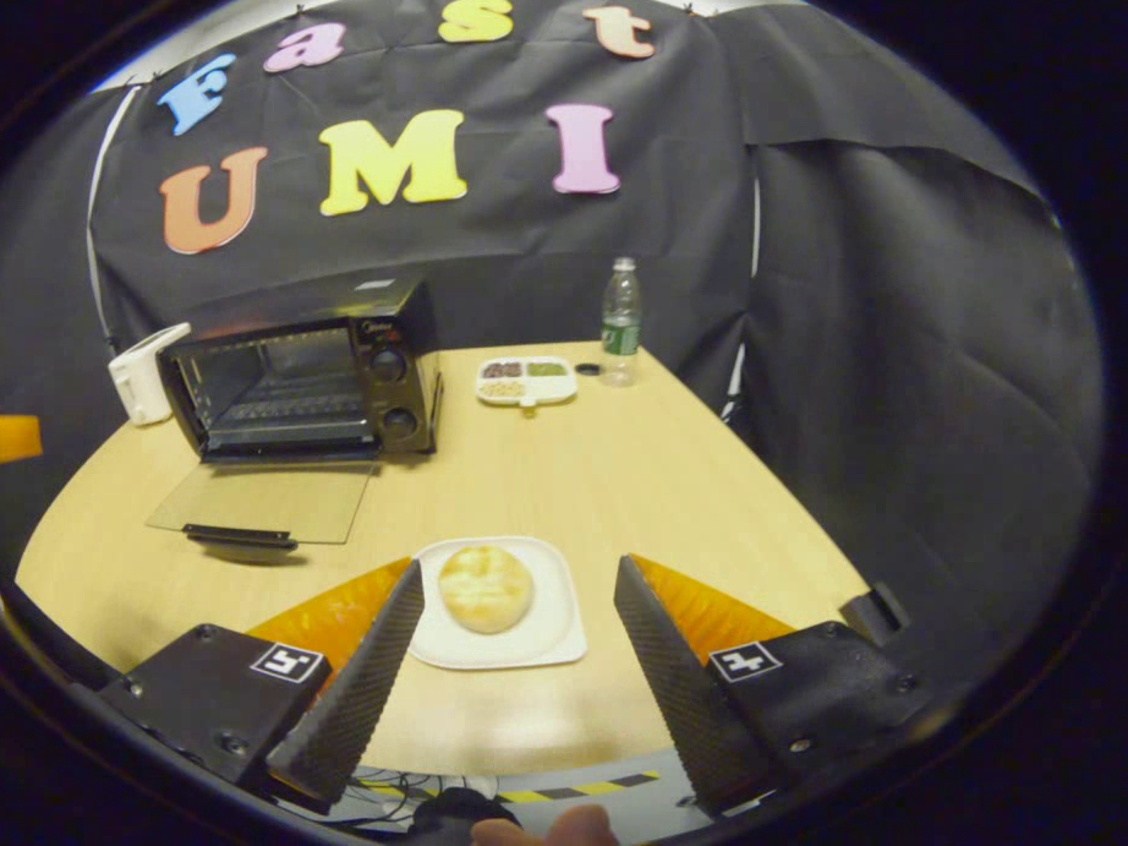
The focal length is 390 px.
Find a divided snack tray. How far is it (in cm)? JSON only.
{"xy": [526, 380], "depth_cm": 59.5}
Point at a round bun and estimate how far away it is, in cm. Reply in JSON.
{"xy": [486, 587], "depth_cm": 25.6}
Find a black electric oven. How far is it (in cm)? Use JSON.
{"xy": [307, 369], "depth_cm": 59.3}
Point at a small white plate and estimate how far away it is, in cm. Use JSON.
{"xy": [563, 613], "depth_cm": 26.6}
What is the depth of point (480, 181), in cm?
77.0
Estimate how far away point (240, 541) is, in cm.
29.1
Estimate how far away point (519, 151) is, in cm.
73.8
